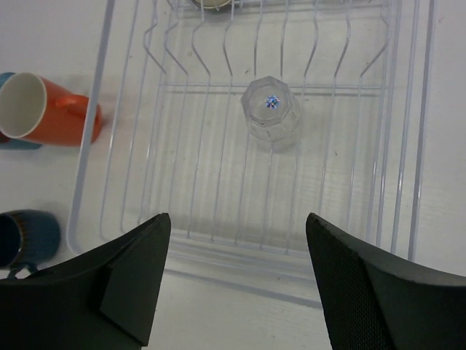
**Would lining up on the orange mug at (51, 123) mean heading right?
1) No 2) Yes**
1

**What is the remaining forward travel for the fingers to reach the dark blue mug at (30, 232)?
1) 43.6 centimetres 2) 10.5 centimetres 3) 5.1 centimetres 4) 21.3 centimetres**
2

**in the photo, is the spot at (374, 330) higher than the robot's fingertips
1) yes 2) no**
2

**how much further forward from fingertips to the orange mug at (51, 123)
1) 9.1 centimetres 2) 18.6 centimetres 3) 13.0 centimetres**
2

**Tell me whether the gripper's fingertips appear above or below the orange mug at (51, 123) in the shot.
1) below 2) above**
1

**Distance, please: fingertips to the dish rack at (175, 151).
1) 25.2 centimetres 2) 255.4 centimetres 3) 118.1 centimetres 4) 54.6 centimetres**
1

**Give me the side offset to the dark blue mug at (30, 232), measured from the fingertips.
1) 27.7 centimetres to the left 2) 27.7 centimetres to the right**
1

